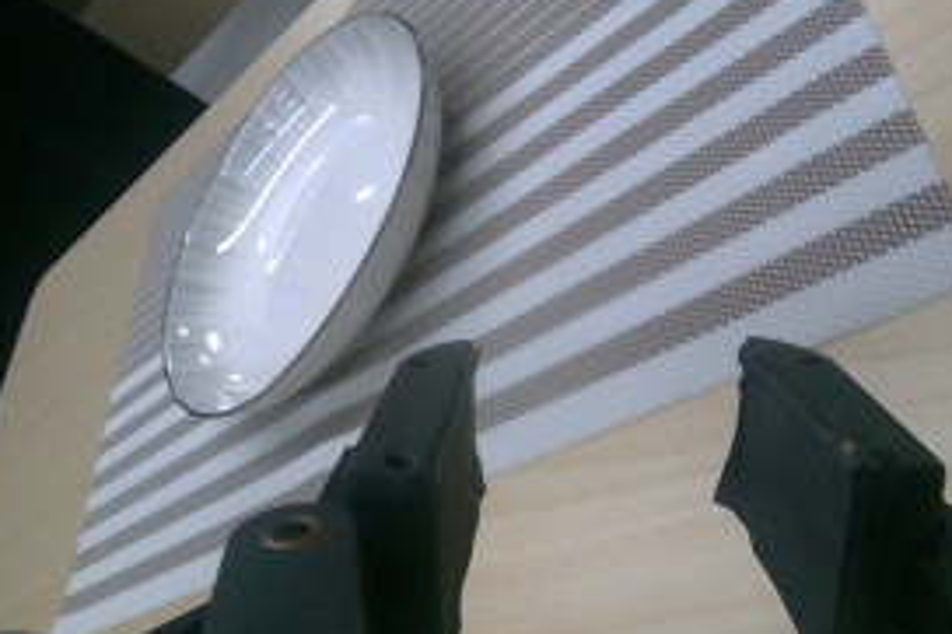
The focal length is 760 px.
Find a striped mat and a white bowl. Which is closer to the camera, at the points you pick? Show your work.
Striped mat: at (708, 117), depth ≈ 22.2 cm
White bowl: at (295, 215), depth ≈ 37.0 cm
Depths: 22.2 < 37.0
Answer: striped mat
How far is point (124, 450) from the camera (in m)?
0.427
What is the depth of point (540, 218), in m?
0.256
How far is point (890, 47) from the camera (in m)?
0.190
